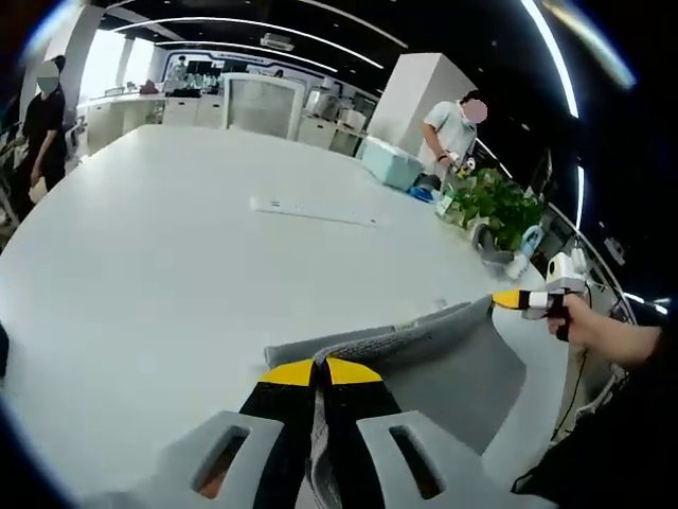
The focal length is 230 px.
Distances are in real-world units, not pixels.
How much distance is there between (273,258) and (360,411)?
8.61 inches

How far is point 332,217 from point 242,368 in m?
0.30

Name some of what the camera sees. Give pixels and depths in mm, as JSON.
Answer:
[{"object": "pale teal box", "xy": [394, 170], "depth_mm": 716}, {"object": "grey towel", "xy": [445, 361], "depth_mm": 206}, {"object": "long white strip", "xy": [318, 212], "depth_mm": 393}, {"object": "potted plant", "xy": [493, 207], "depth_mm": 567}, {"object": "white table", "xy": [159, 244], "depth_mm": 204}, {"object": "light shirt", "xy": [453, 125], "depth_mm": 1198}]

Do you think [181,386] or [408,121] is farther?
[408,121]

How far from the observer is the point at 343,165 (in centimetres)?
74.8

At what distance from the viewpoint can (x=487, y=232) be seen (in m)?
0.60

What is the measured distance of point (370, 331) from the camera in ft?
0.72

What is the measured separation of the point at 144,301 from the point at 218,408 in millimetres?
116

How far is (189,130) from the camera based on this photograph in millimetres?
566

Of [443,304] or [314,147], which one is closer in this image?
[443,304]

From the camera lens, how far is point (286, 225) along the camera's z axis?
0.32 m

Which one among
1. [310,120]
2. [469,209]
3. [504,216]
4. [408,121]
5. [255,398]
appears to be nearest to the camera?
[255,398]

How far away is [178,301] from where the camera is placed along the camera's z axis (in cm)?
16.8

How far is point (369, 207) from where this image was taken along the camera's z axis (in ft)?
1.66

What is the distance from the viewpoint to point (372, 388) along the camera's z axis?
7.8 centimetres

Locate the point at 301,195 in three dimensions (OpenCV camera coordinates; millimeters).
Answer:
(-53, -121, 424)

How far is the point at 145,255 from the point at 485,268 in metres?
0.73

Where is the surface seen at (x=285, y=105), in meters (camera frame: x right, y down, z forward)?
(-0.189, -0.670, 0.810)
